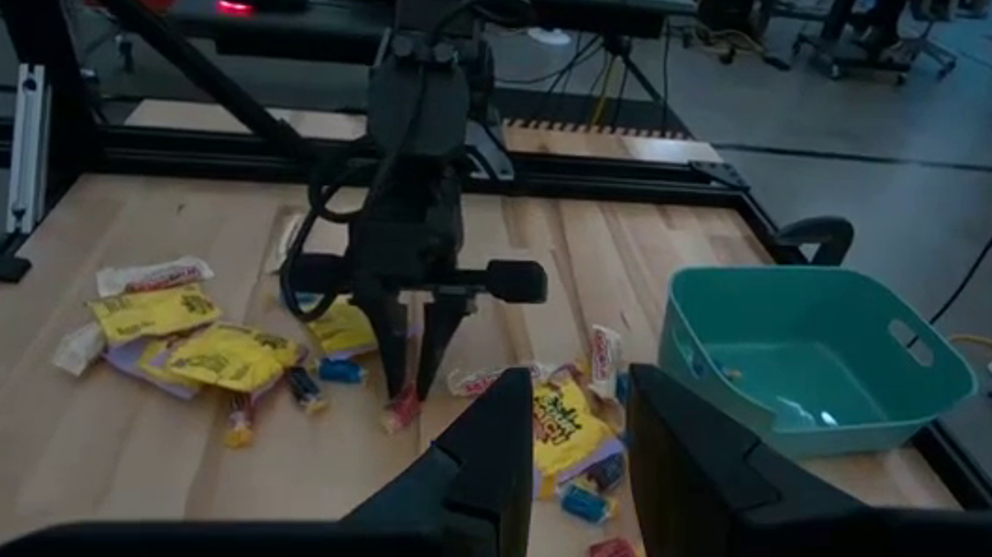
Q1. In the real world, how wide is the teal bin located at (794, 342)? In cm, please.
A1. roughly 21.9 cm

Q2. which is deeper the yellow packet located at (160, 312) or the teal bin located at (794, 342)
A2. the teal bin

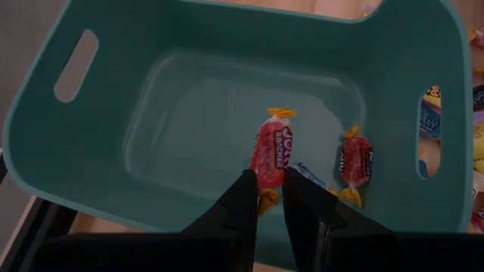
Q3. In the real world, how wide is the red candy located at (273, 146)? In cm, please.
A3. roughly 1.6 cm

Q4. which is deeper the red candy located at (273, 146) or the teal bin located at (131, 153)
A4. the teal bin

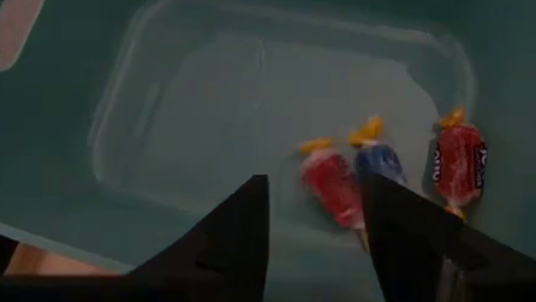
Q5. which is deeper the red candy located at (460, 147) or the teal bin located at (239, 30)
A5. the teal bin

